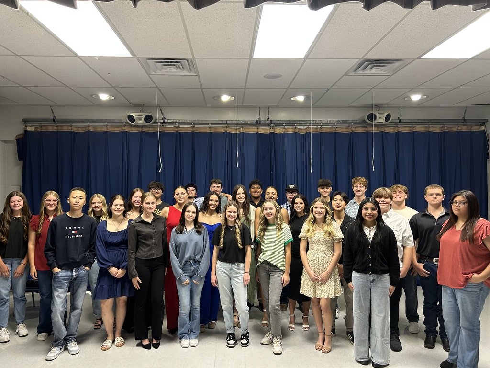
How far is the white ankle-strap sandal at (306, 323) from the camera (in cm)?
463.0
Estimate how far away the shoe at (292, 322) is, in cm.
452.0
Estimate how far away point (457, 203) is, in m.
3.388
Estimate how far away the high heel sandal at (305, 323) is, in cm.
463.0
